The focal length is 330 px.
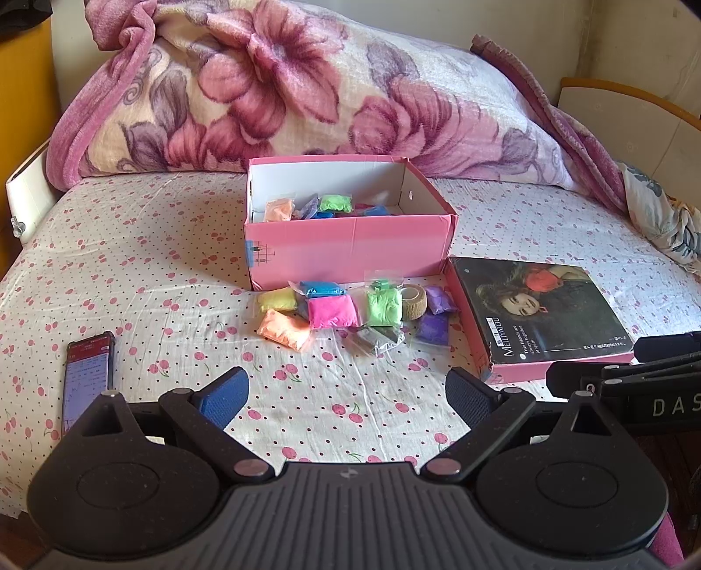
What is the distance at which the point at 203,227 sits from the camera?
51.8 centimetres

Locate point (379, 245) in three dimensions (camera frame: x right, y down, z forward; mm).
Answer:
(40, -59, 413)

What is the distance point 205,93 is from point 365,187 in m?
0.407

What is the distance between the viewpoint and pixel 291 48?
0.546 metres

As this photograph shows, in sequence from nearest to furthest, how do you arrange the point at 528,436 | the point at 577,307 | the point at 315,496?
the point at 315,496 → the point at 528,436 → the point at 577,307

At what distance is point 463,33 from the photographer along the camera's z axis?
100.6 cm

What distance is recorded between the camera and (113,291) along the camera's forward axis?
39.1cm

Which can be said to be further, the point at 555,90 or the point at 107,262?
the point at 555,90

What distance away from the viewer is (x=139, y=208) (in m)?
0.543

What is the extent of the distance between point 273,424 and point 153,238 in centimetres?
39.8

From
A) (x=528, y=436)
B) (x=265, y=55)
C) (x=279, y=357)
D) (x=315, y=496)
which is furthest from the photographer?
(x=265, y=55)

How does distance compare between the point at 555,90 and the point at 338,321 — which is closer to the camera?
the point at 338,321

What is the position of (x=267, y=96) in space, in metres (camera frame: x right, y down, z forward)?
(-0.165, -0.405, 0.579)

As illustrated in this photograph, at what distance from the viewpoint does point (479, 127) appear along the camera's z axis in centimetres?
63.5

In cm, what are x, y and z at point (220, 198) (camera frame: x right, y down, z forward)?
(-24.8, -18.2, 58.7)

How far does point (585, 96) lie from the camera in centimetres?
101.9

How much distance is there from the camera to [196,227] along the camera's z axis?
0.516 metres

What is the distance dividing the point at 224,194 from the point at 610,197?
3.436 ft

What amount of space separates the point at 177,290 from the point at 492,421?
43.0cm

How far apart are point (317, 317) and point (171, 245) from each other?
0.299 meters

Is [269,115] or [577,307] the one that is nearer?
[577,307]

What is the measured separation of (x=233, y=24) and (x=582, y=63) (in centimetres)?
168.9

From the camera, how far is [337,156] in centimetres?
51.3
